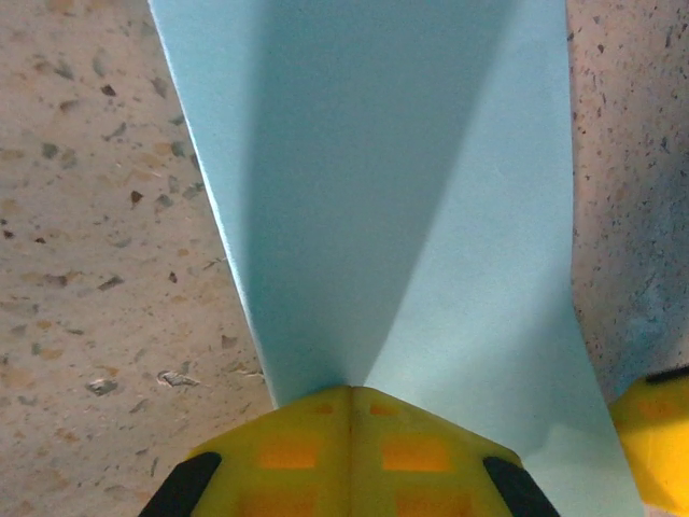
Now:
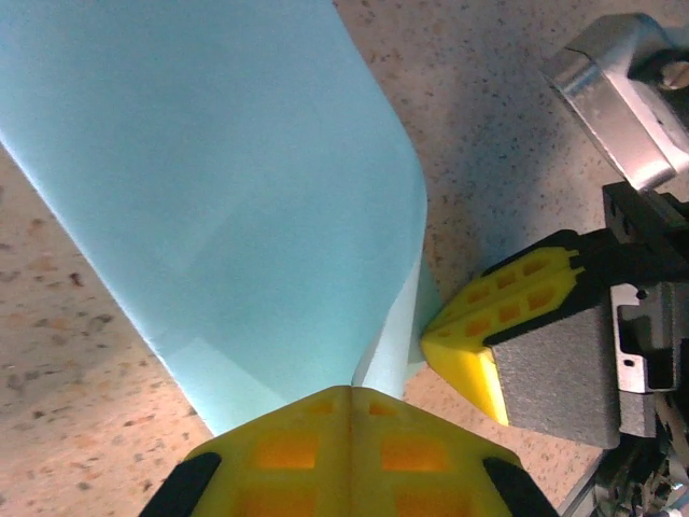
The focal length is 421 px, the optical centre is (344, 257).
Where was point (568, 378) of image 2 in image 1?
out of view
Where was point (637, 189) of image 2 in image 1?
out of view
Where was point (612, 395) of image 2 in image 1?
out of view
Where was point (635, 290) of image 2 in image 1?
out of view
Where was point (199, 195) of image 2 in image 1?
hidden
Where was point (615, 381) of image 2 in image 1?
out of view
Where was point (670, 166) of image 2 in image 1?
out of view
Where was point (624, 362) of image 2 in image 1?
out of view
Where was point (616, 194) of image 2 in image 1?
out of view
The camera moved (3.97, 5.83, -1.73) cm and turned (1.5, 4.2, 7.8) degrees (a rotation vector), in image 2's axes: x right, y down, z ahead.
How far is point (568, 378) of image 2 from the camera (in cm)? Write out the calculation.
Same point in image 1: out of view, so can't triangulate
Depth by eye ≈ 12.9 cm
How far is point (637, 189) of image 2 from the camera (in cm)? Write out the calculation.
Same point in image 1: out of view, so can't triangulate
Depth by eye ≈ 11.0 cm
